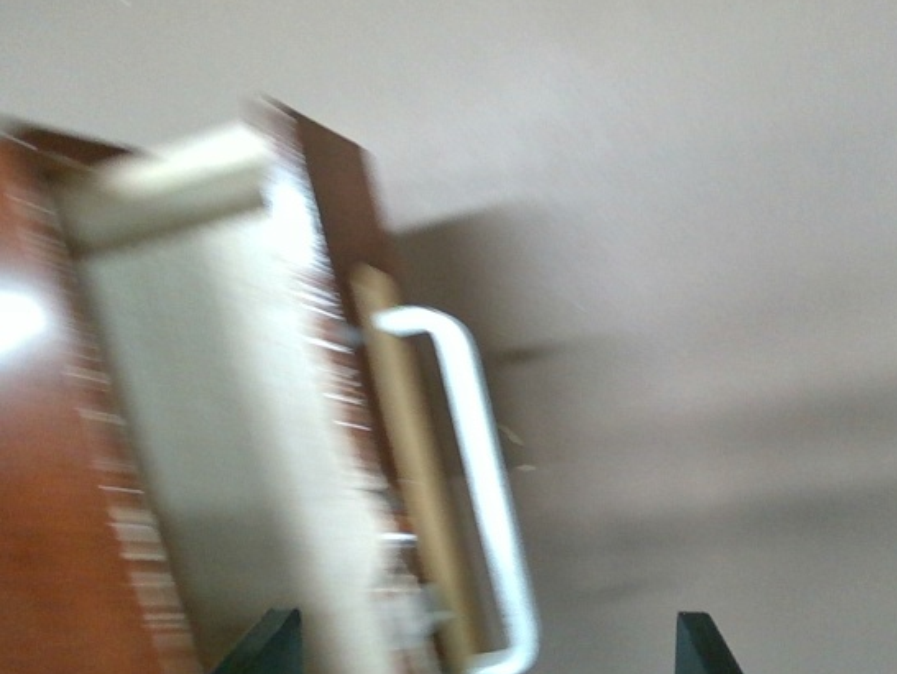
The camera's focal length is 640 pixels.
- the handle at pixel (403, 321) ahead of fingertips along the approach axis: 10.6cm
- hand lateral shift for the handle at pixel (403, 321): 4.2cm to the left
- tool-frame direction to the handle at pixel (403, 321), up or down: up
